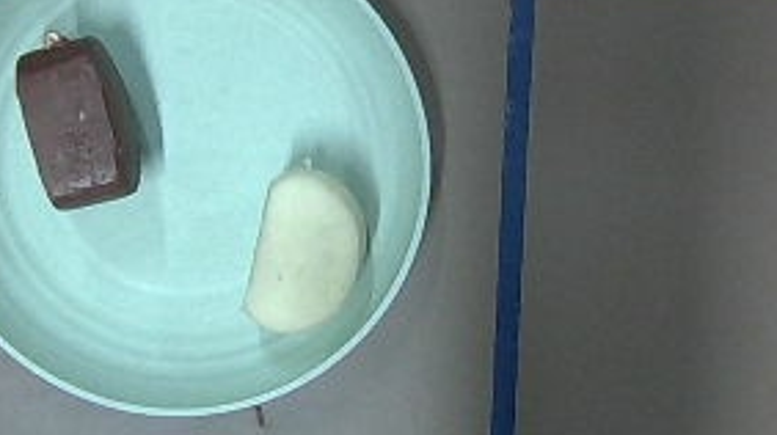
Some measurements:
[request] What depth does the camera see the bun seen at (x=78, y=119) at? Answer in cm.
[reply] Maybe 47.6cm.
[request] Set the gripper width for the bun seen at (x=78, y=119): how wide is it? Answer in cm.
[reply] Roughly 3.8cm.
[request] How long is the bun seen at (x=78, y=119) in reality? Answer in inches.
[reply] Estimated 2.5in.
